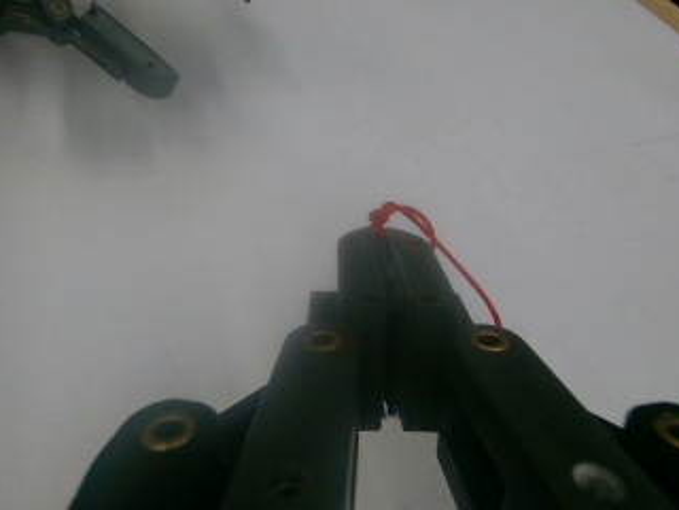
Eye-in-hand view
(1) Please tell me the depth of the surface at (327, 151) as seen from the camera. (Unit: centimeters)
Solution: 23.5 cm
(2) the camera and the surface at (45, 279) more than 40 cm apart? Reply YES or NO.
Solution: NO
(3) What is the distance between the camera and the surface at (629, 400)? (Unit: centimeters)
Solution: 17.4 cm
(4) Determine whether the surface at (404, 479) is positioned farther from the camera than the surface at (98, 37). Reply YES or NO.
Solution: NO
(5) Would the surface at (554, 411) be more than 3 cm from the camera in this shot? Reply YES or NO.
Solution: YES
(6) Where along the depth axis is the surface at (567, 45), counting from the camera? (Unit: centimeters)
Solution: 34.0 cm
